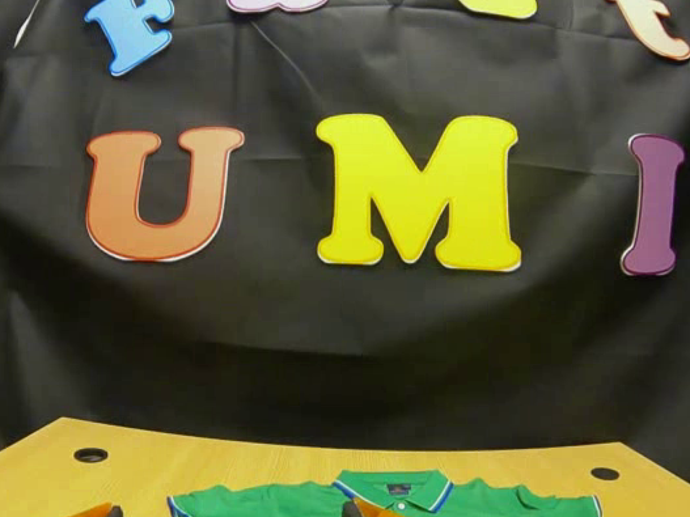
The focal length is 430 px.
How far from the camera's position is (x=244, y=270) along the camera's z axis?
670 mm

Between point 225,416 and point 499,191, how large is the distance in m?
0.65

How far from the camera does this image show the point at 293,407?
2.196ft

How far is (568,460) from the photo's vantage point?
618 mm

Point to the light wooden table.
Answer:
(13, 495)

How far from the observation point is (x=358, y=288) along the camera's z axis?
68.1 cm

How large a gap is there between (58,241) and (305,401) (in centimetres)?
56.0

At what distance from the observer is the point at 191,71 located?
697mm

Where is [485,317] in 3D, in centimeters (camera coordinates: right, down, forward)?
(24.3, 10.4, 68.5)

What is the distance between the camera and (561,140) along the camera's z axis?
687 mm

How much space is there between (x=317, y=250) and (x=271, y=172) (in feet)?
0.56

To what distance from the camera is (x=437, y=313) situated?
0.68 meters

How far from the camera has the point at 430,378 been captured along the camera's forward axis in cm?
68.3

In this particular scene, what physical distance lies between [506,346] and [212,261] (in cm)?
53.4

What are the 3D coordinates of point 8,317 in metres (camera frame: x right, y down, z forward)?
(-0.664, 0.114, 0.632)
